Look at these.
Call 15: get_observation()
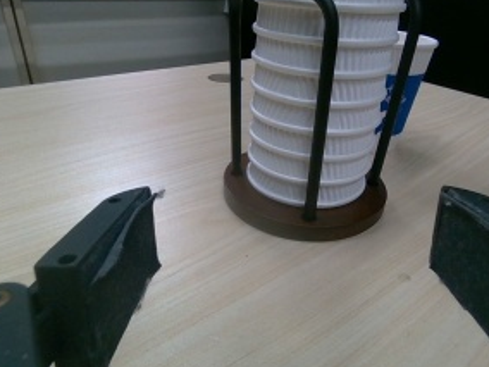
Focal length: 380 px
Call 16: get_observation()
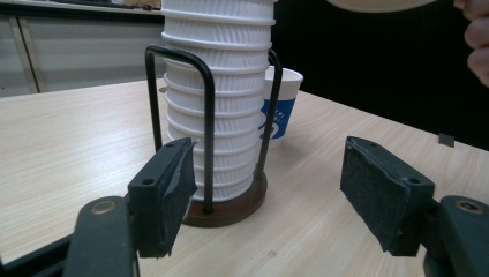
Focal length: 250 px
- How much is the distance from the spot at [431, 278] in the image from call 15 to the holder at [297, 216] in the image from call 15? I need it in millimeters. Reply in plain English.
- 76 mm or so.
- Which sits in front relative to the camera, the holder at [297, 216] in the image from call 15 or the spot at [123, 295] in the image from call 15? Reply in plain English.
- Closer: the spot at [123, 295] in the image from call 15
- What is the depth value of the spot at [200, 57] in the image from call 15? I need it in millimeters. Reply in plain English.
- About 1878 mm from the camera.
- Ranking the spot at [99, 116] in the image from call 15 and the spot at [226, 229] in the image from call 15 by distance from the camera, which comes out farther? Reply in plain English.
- It would be the spot at [99, 116] in the image from call 15.
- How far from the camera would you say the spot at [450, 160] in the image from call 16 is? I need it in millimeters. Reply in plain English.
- Roughly 335 mm from the viewpoint.
